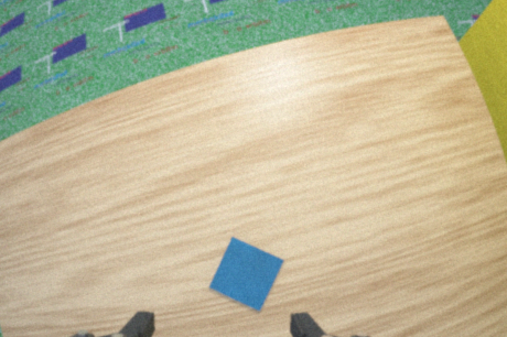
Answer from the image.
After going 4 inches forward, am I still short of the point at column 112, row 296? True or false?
true
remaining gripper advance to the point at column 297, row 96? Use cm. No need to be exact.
~26 centimetres
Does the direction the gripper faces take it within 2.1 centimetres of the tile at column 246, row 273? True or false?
false
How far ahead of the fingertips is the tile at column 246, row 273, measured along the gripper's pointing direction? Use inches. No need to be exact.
~9 inches
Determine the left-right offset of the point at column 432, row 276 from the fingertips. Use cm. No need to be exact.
26 centimetres to the right
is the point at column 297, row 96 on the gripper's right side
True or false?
true
